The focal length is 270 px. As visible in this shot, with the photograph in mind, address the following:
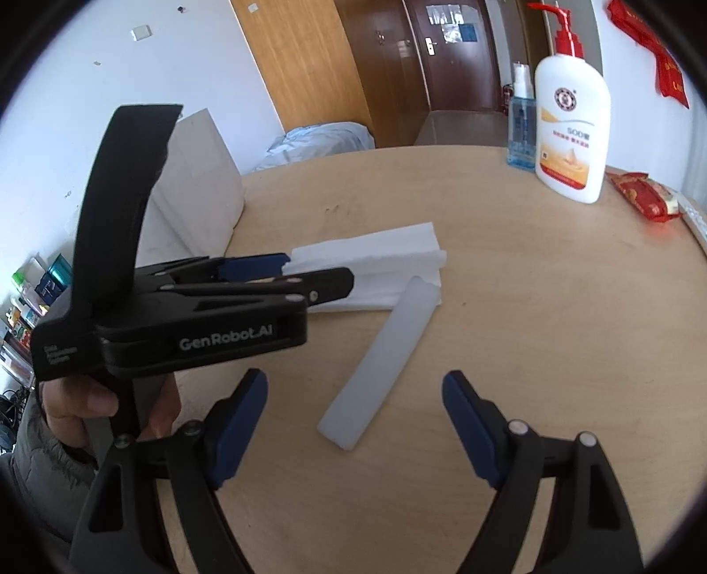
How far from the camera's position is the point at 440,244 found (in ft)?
0.65

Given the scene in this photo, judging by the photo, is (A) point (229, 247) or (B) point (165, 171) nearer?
(B) point (165, 171)

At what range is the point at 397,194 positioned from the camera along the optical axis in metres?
0.26

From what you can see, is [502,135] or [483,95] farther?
[483,95]

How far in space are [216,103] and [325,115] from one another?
2.091 ft

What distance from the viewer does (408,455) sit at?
0.371 feet

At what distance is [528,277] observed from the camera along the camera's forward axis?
15.6 centimetres

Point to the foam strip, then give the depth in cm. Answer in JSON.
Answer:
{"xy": [379, 361], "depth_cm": 14.2}

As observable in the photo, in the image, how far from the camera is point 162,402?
0.11m

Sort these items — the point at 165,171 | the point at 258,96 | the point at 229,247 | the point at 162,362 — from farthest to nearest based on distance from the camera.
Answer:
the point at 258,96 > the point at 229,247 > the point at 165,171 > the point at 162,362

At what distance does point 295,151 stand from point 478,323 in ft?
4.58

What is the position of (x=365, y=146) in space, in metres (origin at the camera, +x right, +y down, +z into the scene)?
(0.057, -0.818, 1.271)

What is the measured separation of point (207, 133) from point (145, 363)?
307 millimetres

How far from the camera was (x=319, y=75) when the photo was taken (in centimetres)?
109.4

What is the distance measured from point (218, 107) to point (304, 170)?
113.9 cm

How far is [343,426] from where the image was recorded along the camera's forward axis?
12.4 centimetres

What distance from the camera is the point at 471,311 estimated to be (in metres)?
0.15

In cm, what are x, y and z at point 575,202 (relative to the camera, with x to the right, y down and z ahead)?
(21.9, -9.7, 18.8)
